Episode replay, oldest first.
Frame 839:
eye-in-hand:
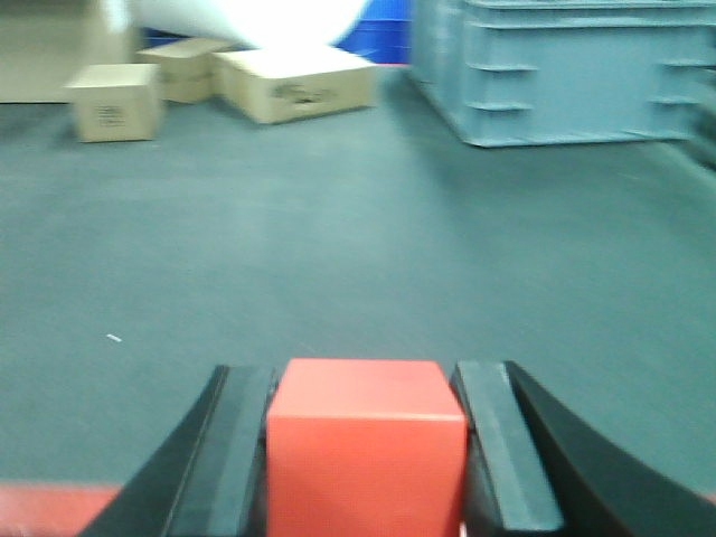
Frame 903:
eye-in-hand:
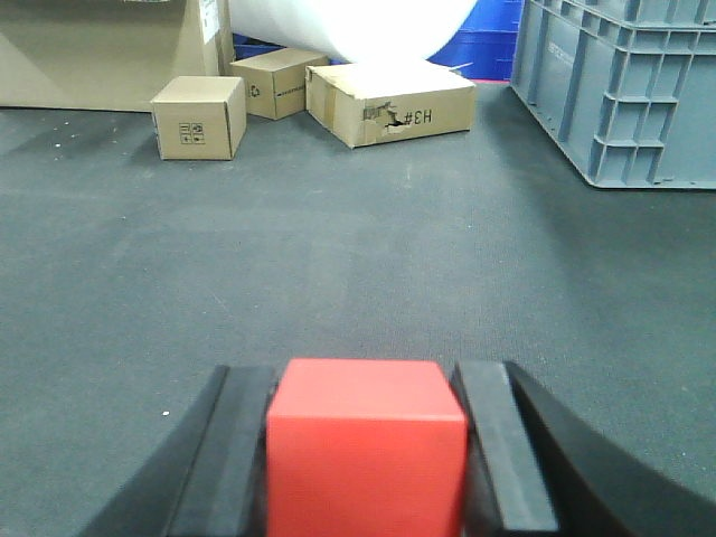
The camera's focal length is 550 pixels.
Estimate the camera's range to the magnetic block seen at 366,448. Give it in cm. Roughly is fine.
9
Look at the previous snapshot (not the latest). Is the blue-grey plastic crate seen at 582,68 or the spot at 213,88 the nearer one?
blue-grey plastic crate seen at 582,68
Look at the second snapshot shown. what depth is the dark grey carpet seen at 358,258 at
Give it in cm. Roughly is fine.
64
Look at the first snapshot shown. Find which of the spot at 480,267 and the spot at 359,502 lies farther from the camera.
spot at 480,267
